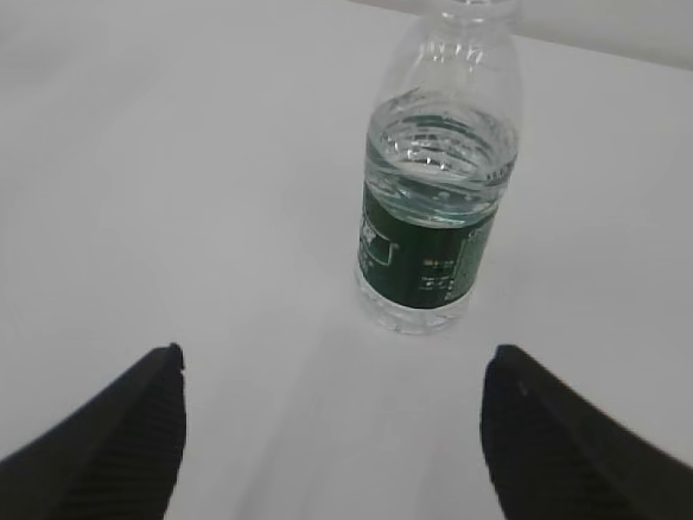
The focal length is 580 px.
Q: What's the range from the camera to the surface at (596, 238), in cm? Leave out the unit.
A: 33.6
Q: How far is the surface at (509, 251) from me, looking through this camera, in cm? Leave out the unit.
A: 32.8
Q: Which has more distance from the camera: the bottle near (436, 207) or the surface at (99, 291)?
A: surface at (99, 291)
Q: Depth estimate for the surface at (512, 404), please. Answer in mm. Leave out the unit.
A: 106
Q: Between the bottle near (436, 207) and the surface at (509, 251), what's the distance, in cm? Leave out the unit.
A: 12.1
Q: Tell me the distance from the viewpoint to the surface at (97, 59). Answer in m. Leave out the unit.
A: 0.435
